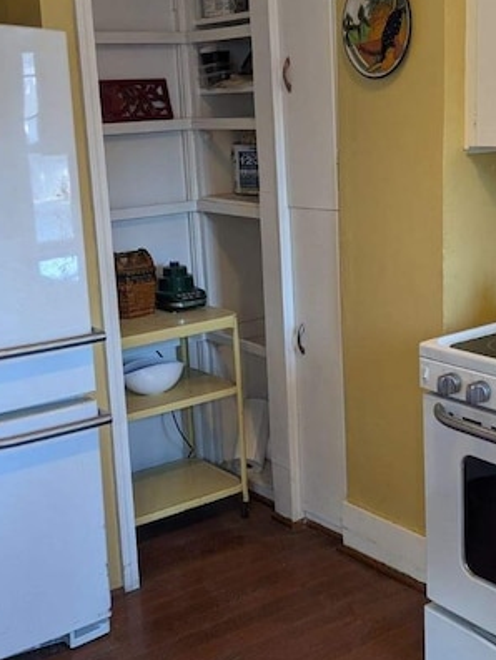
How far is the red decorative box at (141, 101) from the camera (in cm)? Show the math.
Endpoints: (100, 102), (170, 98)
Real size ≈ 24.2 cm
Apparent size = sqrt((170 - 100)^2 + (102 - 98)^2) = 70 px
Focal length ≈ 970 px
Depth = focal length * real size / apparent size = 970 * 24.2 / 70 = 335.3 cm
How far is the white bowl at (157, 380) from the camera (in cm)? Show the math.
Endpoints: (125, 386), (184, 370)
Real size ≈ 20.2 cm
Apparent size = sqrt((184 - 125)^2 + (386 - 370)^2) = 61 px
Depth = focal length * real size / apparent size = 970 * 20.2 / 61 = 321.2 cm
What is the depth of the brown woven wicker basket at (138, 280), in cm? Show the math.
Endpoints: (133, 250), (139, 317)
Real size ≈ 22.2 cm
Apparent size = sqrt((139 - 133)^2 + (317 - 250)^2) = 67 px
Depth = focal length * real size / apparent size = 970 * 22.2 / 67 = 321.4 cm
